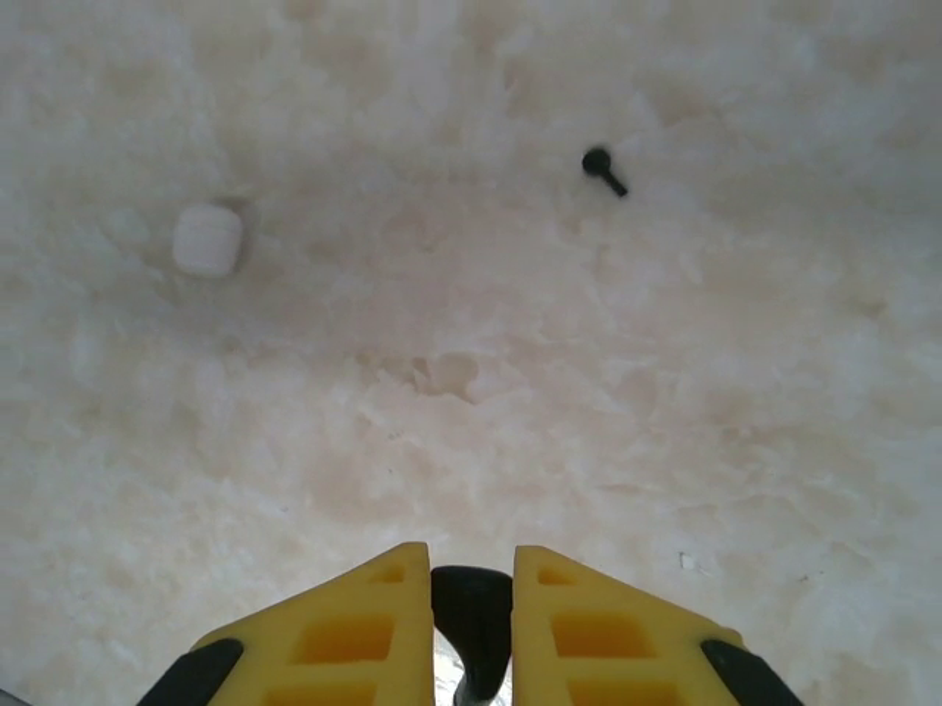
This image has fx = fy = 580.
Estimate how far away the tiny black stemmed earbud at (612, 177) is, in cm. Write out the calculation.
True size ≈ 3.2 cm
Edge pixels: (586, 151), (627, 192)
Size in pixels = √((627 - 586)² + (192 - 151)²) = 58 px
Distance = focal length · true size / size in pixels = 580 · 3.2 / 58 = 32.0 cm
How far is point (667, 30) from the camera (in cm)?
32.3
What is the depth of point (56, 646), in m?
0.380
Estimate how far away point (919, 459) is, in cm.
26.7
